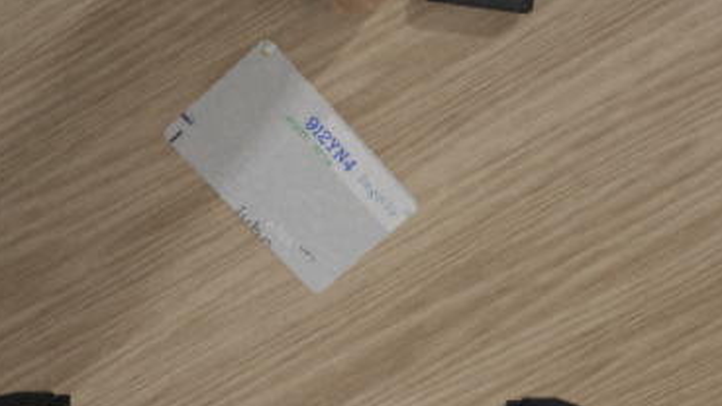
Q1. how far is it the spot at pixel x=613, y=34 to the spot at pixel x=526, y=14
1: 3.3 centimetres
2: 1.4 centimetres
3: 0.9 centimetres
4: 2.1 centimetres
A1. 1

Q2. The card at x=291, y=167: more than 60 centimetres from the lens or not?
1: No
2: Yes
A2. 1

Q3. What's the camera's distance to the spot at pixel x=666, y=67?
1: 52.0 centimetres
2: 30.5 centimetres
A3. 2

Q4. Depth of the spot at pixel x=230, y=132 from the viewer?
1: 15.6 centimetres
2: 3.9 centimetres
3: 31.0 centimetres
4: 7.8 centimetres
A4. 3

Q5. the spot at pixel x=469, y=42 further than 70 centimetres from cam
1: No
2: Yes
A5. 1

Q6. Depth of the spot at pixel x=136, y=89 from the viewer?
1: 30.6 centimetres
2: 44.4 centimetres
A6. 1

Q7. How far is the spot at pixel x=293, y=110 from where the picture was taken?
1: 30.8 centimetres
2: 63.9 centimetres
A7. 1

